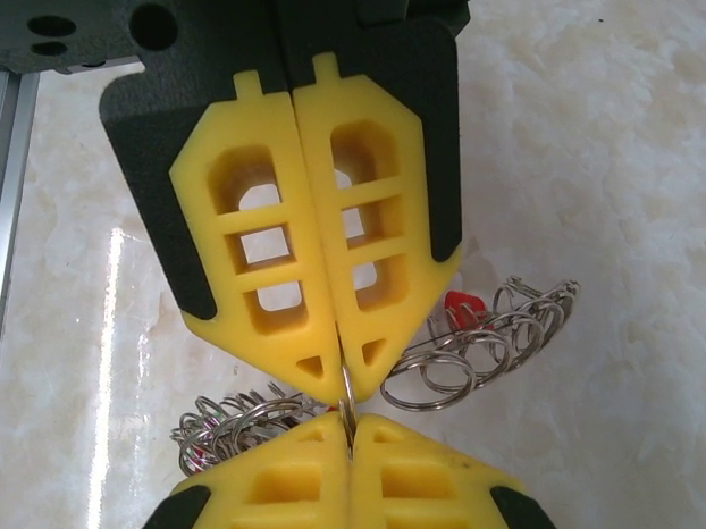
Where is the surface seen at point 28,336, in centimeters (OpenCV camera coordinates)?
(-17.9, 4.0, 24.2)

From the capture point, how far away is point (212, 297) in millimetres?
75

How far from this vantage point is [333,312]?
0.082m

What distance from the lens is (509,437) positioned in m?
0.254

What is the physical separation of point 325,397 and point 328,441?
0.039ft

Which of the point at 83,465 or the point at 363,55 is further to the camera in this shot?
the point at 83,465

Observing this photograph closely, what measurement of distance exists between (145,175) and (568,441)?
0.896 feet

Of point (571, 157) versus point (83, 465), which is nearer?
point (83, 465)

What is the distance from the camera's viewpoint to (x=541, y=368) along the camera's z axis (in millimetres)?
271

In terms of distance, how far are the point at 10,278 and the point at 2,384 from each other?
0.059 metres

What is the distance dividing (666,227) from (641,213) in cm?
2.0

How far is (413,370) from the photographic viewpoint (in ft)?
0.852

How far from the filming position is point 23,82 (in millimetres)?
296

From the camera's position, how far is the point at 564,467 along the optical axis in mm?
252

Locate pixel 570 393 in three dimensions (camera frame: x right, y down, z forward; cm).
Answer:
(13.1, 7.8, 26.7)

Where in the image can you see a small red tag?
(463, 307)

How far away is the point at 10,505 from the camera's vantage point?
215 millimetres
